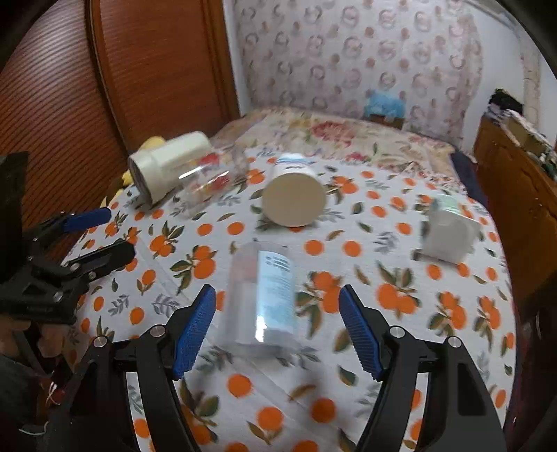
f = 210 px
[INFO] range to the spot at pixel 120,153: 69.4cm
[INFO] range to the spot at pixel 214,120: 115.1cm
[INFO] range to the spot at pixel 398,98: 141.5cm
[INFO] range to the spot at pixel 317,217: 24.0cm
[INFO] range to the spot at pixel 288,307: 14.2cm
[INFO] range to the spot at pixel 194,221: 27.4cm
